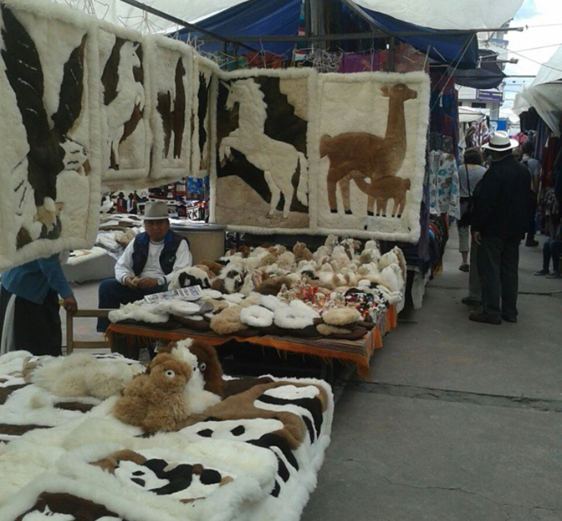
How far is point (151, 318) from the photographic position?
404 cm

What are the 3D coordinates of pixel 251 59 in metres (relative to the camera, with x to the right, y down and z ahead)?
(-0.26, -1.75, 5.52)

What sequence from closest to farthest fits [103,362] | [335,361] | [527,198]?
[103,362]
[335,361]
[527,198]

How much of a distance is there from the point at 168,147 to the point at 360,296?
5.44 ft

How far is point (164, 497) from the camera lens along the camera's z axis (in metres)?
1.77

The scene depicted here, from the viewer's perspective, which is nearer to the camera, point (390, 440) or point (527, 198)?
point (390, 440)

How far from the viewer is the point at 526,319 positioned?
6473mm

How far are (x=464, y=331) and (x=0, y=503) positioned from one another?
4885 mm

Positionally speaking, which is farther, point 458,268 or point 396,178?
point 458,268

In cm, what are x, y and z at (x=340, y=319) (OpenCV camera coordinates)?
(37, 36, 390)

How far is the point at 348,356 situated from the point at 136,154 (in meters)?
1.69

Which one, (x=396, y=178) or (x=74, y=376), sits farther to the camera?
(x=396, y=178)

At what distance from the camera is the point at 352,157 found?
5.09m

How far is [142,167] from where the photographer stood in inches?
141

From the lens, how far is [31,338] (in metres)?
3.89

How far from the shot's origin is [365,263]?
5.35 m

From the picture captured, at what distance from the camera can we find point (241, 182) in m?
5.37

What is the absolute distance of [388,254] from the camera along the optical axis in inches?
210

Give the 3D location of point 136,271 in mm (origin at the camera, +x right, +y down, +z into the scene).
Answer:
(-1120, 85, 4910)

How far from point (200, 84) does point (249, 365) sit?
205cm

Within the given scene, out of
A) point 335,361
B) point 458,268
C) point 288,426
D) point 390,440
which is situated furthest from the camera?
point 458,268

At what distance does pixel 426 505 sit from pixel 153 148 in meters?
2.44

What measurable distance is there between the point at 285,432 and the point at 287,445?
0.18 ft
